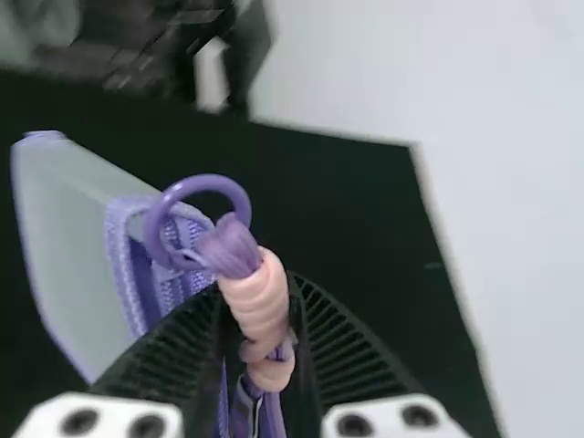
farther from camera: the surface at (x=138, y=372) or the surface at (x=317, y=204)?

the surface at (x=317, y=204)

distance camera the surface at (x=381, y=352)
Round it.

9 cm

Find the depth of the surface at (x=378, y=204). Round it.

50 cm

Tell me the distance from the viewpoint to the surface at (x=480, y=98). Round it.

57 cm

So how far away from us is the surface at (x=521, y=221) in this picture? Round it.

53 cm

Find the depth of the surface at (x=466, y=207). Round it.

58 cm

